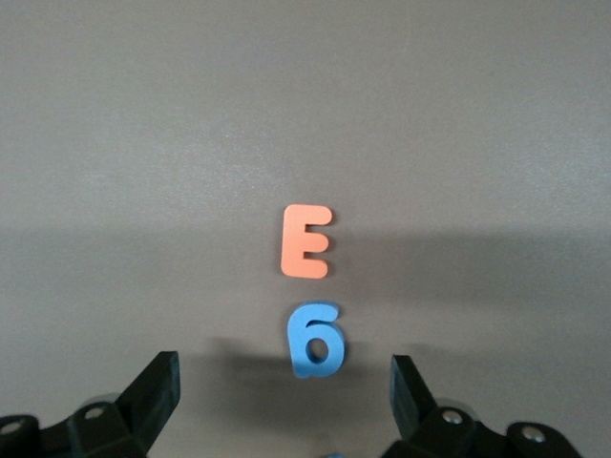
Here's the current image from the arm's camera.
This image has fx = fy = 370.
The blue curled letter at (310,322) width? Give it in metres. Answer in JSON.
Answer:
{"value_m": 0.024}
